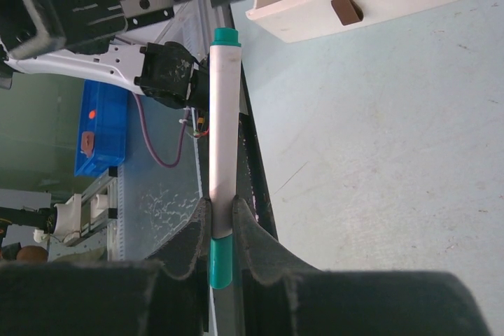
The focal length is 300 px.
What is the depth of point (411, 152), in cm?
29.5
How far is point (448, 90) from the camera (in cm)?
27.9
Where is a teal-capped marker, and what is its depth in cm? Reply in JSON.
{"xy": [225, 49], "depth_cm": 11.8}
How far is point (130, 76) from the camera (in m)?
0.439
